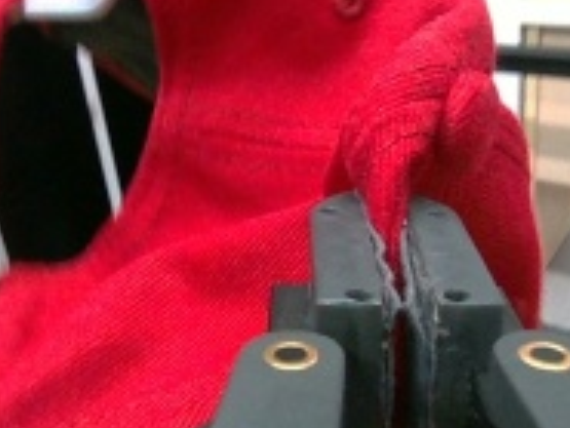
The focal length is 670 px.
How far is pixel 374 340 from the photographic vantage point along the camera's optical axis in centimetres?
8.1

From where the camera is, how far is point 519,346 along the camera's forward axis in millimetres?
71

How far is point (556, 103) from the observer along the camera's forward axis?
1.339 m

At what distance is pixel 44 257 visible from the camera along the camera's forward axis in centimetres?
158.1

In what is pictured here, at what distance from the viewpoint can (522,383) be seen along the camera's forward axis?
2.55 inches

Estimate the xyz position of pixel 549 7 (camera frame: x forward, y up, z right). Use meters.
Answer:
(1.227, 0.389, 0.499)

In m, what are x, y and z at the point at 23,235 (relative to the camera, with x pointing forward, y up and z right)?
(1.528, -0.048, -0.585)

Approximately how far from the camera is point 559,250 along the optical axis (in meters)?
1.702

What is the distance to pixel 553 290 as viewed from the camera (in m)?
1.565

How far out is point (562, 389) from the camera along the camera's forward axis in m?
0.063

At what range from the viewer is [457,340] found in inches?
3.05
